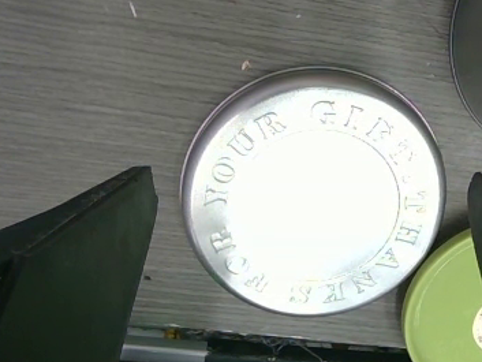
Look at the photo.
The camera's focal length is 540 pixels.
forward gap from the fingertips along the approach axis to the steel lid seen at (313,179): 60 millimeters
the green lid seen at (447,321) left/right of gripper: Right
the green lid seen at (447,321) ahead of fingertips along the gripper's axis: 20 millimeters
